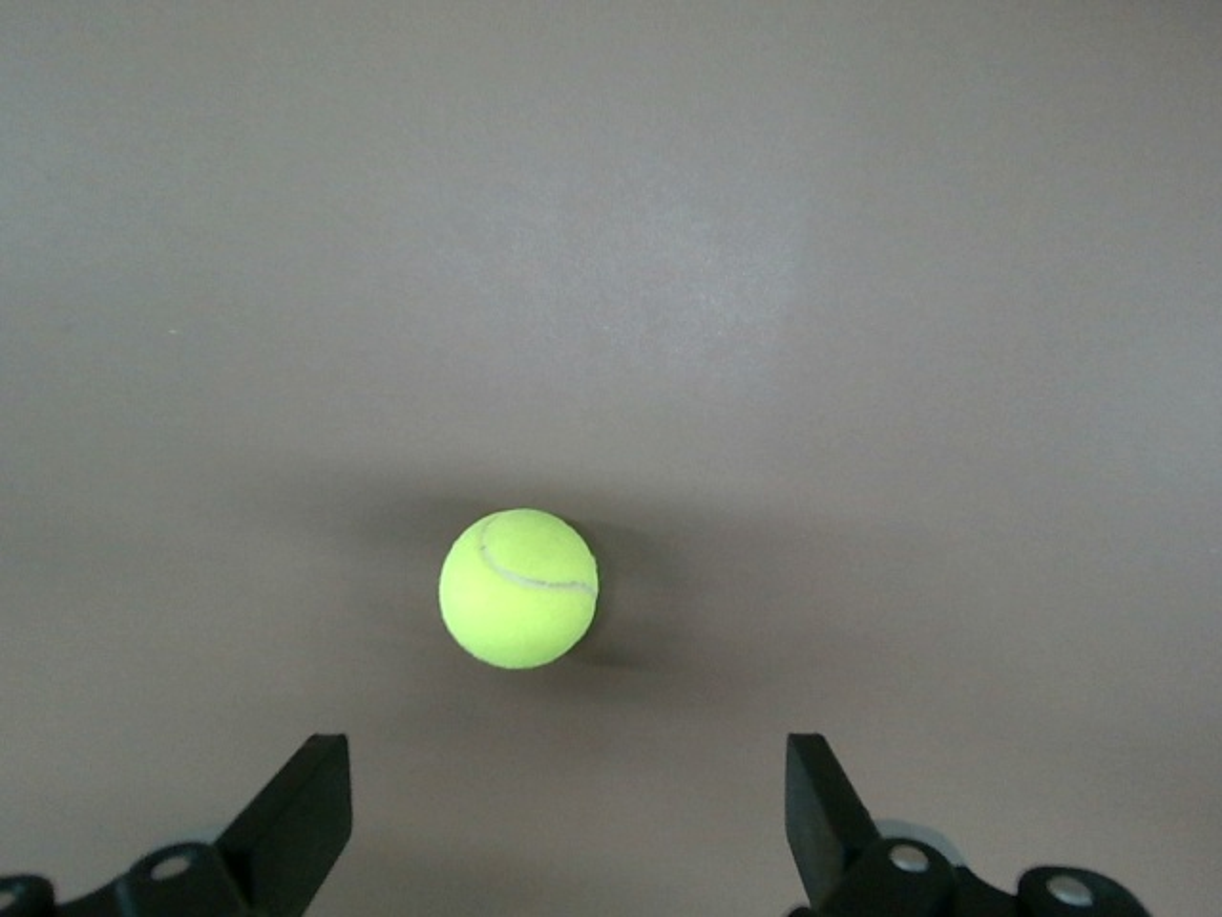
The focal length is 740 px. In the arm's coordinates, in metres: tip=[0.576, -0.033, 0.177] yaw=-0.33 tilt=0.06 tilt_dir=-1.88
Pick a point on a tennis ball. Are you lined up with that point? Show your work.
Tennis ball: at (520, 574)
Where the gripper would land: (591, 567)
Offset right in the image ≈ -0.028 m
Offset up in the image ≈ 0.003 m
Image right, in the arm's axes = (cos(yaw), sin(yaw)) = (cos(-0.33), sin(-0.33)) = (0.946, -0.324)
Image up, in the arm's axes = (-sin(yaw), cos(yaw)) = (0.324, 0.946)
Move = offset right · image right + offset up · image up = -0.028 · (0.946, -0.324) + 0.003 · (0.324, 0.946) = (-0.026, 0.012) m
New position = tip + move = (0.576, -0.033) + (-0.026, 0.012) = (0.550, -0.021) m
Distance to move = √((-0.026)² + 0.012²) = 0.029 m
Lined up (within 0.02 m)? 0.029 ≥ 0.02, so no
